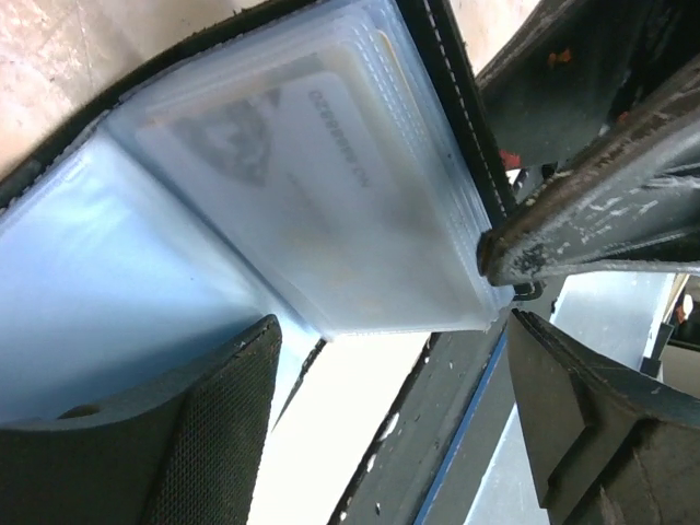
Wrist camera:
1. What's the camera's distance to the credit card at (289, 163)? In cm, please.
11 cm or so.
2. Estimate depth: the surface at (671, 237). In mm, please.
Roughly 106 mm from the viewpoint.
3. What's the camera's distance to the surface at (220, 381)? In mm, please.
Its depth is about 99 mm.
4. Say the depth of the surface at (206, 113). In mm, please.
Maybe 102 mm.
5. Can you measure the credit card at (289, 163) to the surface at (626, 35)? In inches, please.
About 4 in apart.
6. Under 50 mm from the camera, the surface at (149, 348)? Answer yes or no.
No.
